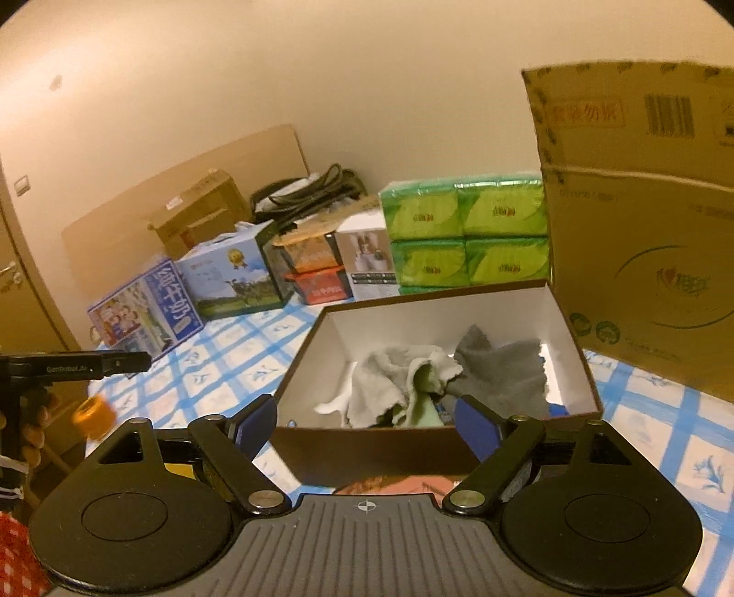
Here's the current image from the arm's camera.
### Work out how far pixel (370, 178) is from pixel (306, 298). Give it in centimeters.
87.3

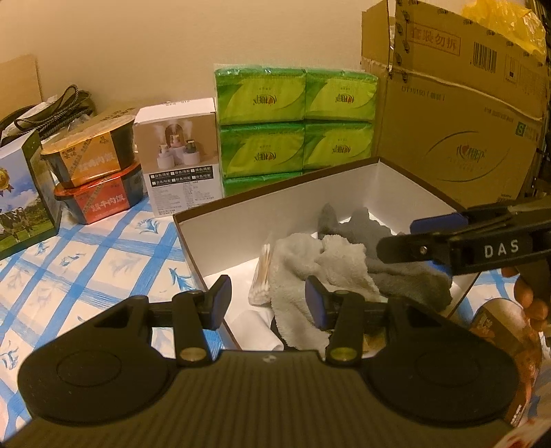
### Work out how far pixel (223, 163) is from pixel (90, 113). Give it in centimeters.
96.5

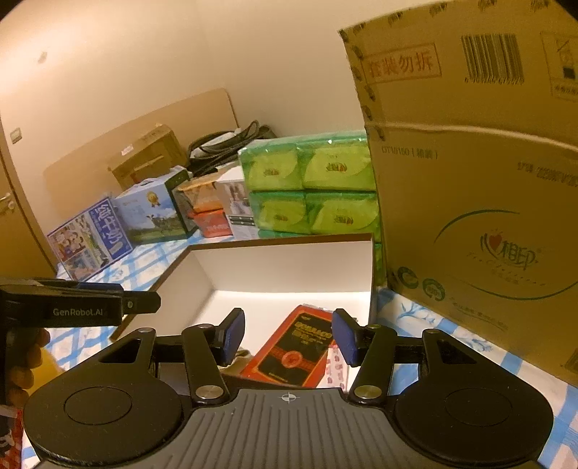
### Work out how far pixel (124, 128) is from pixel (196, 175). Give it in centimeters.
64.1

